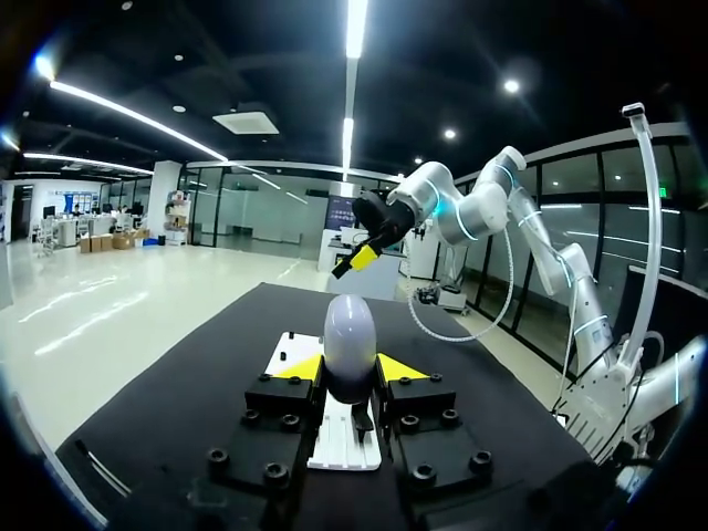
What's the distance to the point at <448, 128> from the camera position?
Roughly 2.720 meters.
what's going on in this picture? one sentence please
a gripper with yellow-tipped fingers has a smooth, rounded greyish object between its jaws over a table, with a white robot arm off to the right in a big office-like room.
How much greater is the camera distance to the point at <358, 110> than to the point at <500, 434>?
Roughly 2.471 meters.
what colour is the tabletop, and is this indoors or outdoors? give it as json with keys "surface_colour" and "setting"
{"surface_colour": "black", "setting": "indoors"}
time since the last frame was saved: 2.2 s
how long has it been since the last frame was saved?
2.2 s
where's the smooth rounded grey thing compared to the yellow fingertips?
between them
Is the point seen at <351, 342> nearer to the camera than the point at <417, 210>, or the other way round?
The point seen at <351, 342>.
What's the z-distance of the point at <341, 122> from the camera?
Roughly 3.057 meters.
